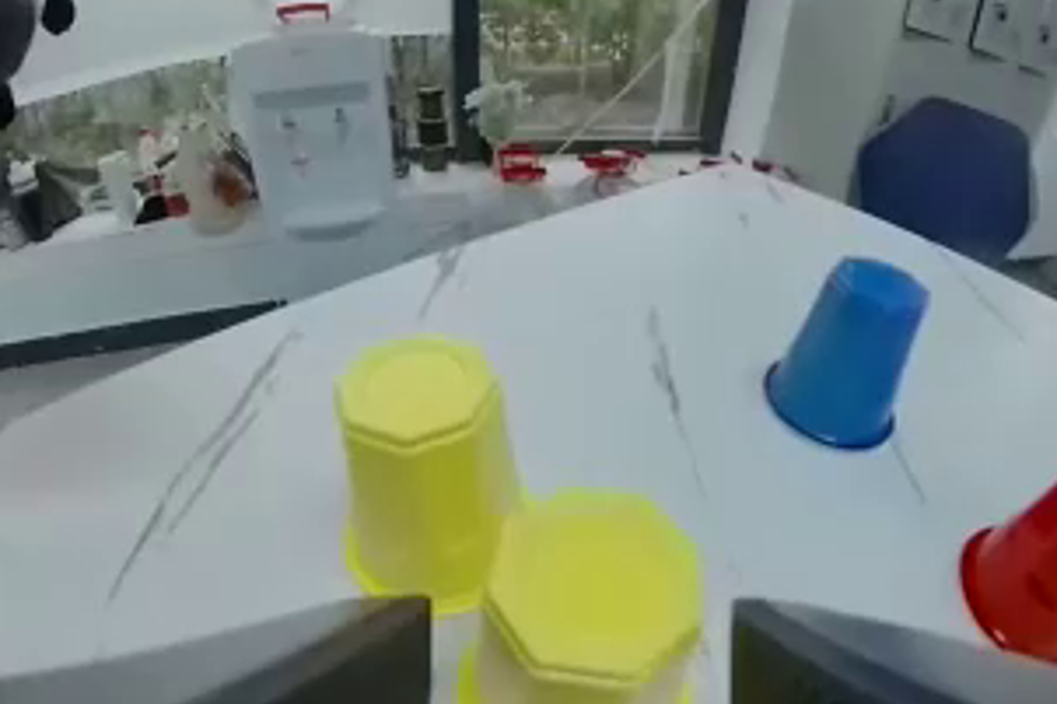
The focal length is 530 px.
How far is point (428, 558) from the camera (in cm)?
15.3
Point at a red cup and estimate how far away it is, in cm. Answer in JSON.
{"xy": [1034, 600], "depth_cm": 14.9}
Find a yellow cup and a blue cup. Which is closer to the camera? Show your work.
Yellow cup: at (421, 404), depth ≈ 14.2 cm
Blue cup: at (831, 387), depth ≈ 23.6 cm
Depths: 14.2 < 23.6
Closer to the camera: yellow cup
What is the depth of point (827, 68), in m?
1.315
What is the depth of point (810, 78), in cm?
138.6
